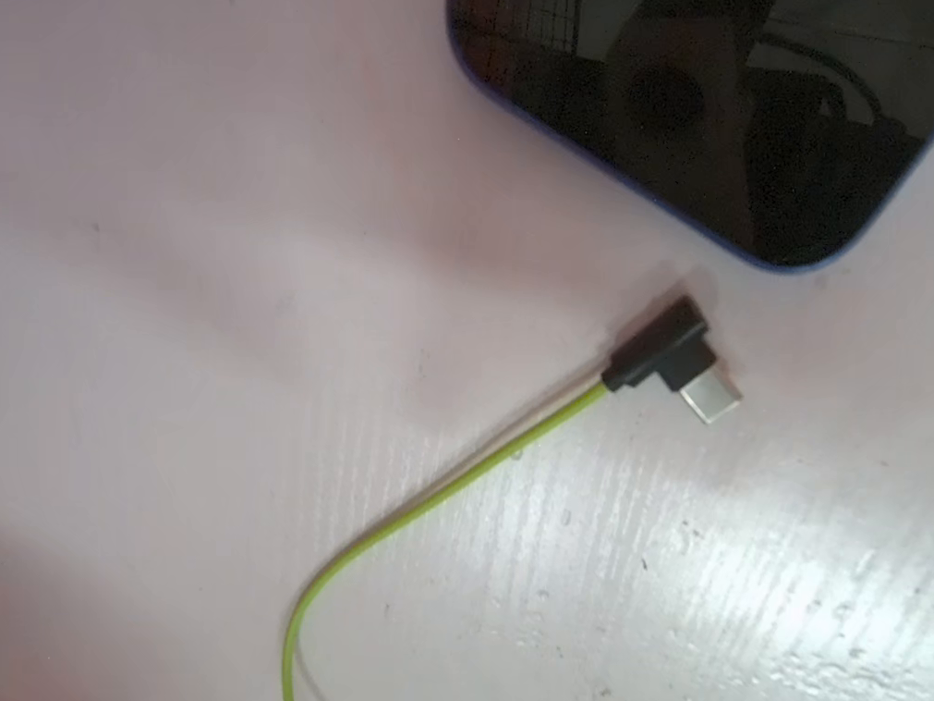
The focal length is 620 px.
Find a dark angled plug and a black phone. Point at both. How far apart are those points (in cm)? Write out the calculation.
Dark angled plug: at (669, 347), depth ≈ 10.7 cm
Black phone: at (743, 34), depth ≈ 8.4 cm
Difference in the image plane ≈ 3.8 cm
Depth difference = 10.7 - 8.4 = 2.3 cm
Distance = √(difference in the image plane² + depth difference²) = √(3.8² + 2.3²) = 4.4 cm
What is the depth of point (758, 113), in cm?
8.8
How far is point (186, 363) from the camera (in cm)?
13.2
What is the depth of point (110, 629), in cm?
17.2
